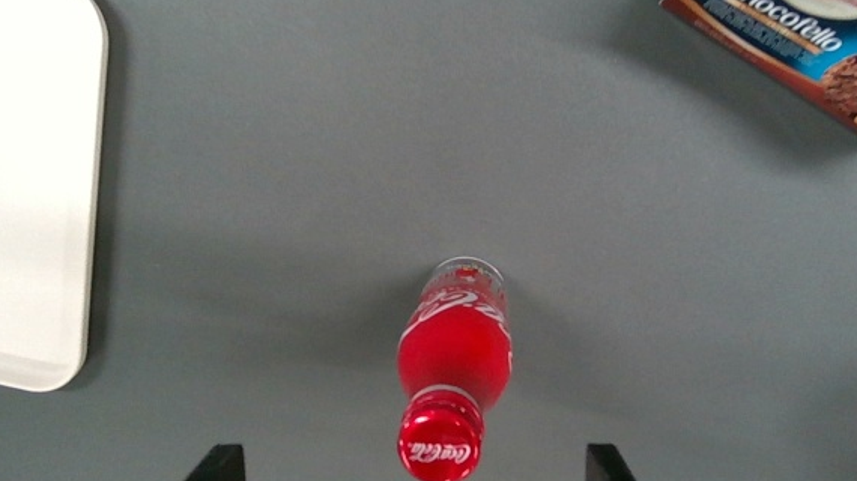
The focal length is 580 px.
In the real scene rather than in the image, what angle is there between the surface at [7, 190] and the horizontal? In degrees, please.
Approx. 0°
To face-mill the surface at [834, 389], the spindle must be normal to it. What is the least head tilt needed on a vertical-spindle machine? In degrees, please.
Approx. 0°
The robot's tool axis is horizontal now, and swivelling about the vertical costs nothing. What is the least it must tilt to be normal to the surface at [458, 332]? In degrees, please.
Approx. 21°
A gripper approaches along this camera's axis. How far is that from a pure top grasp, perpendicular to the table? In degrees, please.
Approx. 11°
